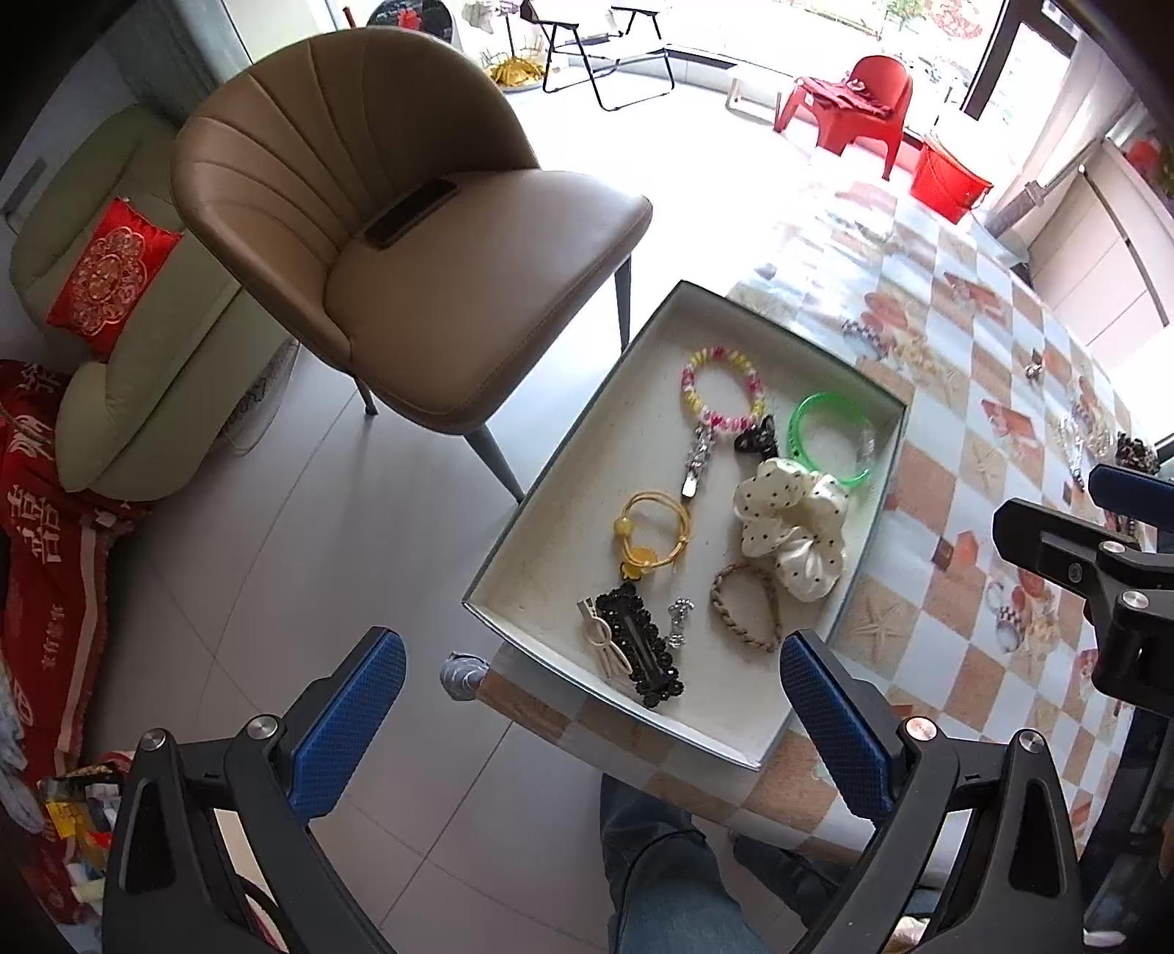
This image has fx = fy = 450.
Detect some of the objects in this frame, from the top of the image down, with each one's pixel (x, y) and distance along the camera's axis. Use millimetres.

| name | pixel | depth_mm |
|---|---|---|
| green bracelet | [841, 406] | 314 |
| colorful beaded bracelet | [722, 424] | 311 |
| black beaded hair clip | [760, 439] | 299 |
| white shallow tray | [558, 550] | 300 |
| yellow hair tie | [637, 561] | 285 |
| silver hair clip | [679, 611] | 281 |
| black beaded hair clip | [654, 676] | 268 |

